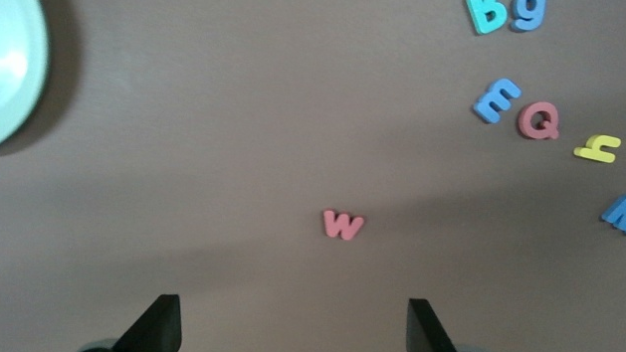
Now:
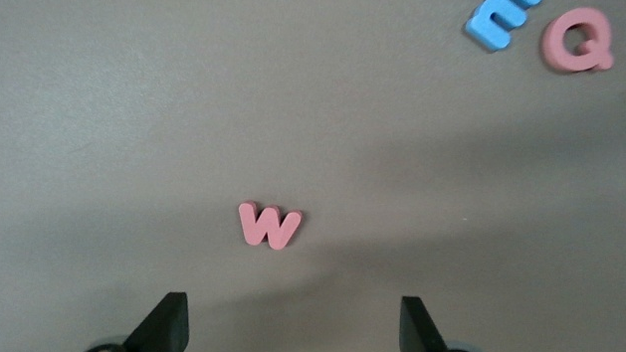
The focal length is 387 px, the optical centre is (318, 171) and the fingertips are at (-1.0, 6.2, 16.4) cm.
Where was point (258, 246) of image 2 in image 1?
[334, 237]
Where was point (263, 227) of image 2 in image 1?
[339, 226]
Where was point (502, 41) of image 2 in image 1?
[494, 118]
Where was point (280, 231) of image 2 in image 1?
[349, 228]
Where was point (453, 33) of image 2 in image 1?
[464, 109]
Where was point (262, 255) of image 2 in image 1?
[336, 243]
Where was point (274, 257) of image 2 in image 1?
[343, 244]
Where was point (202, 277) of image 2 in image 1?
[295, 257]
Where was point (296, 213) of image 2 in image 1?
[360, 217]
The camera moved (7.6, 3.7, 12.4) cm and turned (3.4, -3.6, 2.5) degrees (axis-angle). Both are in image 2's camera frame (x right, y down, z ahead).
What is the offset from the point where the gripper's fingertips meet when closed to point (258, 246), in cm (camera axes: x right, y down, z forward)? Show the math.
Match in image 1: (334, 237)
Lens distortion: small
Without the rotation = (334, 237) rotated by (-3.4, 3.6, -2.5) degrees = (362, 260)
Parallax in x = 362 − 258 = 104 px
Pixels from centre = 362 − 318 = 44 px
Depth = (focal length × move right − pixels from centre × move ahead) / parallax = (387 × 7.6 − 44 × 12.4) / 104 = (2941.2 − 545.6) / 104 = 2395.6 / 104 = 23.0 cm
Right of the camera = (x − centre x) × depth / focal length = (258 − 318) × 23.0 / 387 = -3.6 cm
Down from the camera = (y − centre y) × depth / focal length = (246 − 171) × 23.0 / 387 = 4.5 cm
Offset = (right, down, depth) − fingertips = (-3.6, 4.5, 23.0) − (-1.0, 6.2, 16.4) = (-2.6, -1.7, 6.6) cm
Between the fingers? no
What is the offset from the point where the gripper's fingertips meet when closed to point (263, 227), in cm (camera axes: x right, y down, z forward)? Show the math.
Match in image 1: (339, 226)
Lens distortion: small
Without the rotation = (339, 226) rotated by (-3.4, 3.6, -2.5) degrees = (367, 249)
Parallax in x = 367 − 263 = 104 px
Pixels from centre = 367 − 318 = 49 px
Depth = (focal length × move right − pixels from centre × move ahead) / parallax = (387 × 7.6 − 49 × 12.4) / 104 = (2941.2 − 607.6) / 104 = 2333.6 / 104 = 22.4 cm
Right of the camera = (x − centre x) × depth / focal length = (263 − 318) × 22.4 / 387 = -3.2 cm
Down from the camera = (y − centre y) × depth / focal length = (227 − 171) × 22.4 / 387 = 3.2 cm
Offset = (right, down, depth) − fingertips = (-3.2, 3.2, 22.4) − (-1.0, 6.2, 16.4) = (-2.2, -3.0, 6.0) cm
Between the fingers? no
